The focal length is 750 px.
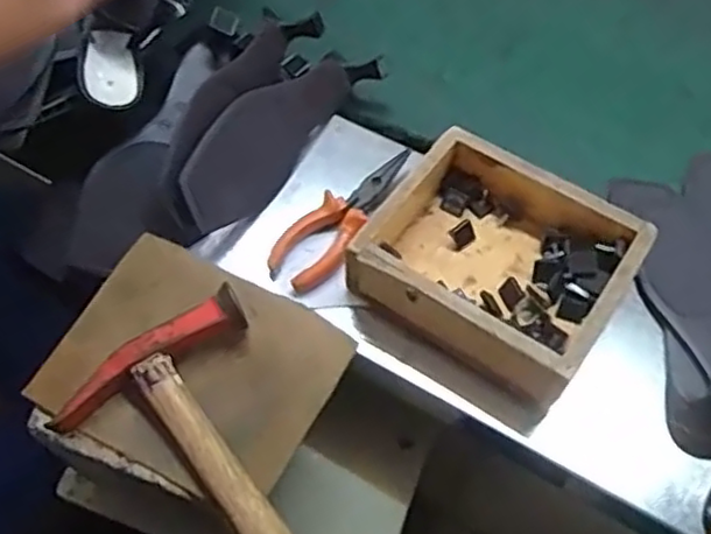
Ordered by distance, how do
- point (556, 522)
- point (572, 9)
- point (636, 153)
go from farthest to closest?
point (556, 522)
point (572, 9)
point (636, 153)

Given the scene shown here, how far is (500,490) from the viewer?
1367 millimetres

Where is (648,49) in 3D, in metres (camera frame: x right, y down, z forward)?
(0.289, -0.214, 0.740)

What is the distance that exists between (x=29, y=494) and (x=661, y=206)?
0.975 metres

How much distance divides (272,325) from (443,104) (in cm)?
31.7

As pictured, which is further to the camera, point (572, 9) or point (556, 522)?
point (556, 522)

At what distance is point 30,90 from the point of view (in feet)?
1.899

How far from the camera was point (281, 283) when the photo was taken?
604 mm

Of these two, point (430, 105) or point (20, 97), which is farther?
point (430, 105)

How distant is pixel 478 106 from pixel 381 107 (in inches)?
3.71

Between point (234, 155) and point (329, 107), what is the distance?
12.2cm

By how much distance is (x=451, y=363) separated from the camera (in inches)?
22.47

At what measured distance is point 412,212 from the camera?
1.972 feet

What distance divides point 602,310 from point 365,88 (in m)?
0.342

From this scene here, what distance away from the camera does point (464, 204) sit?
24.17 inches

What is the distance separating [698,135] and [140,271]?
511 mm

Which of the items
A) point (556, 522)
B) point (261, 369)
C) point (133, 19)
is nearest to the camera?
point (261, 369)

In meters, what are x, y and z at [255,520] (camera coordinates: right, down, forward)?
(-0.062, 0.157, 0.466)

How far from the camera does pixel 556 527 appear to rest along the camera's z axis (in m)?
1.297

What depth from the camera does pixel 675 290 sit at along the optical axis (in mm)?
599

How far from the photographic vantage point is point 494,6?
796 mm

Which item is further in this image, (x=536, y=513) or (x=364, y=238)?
(x=536, y=513)

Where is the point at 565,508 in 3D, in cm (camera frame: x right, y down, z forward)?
(36.3, 41.7, 129.7)
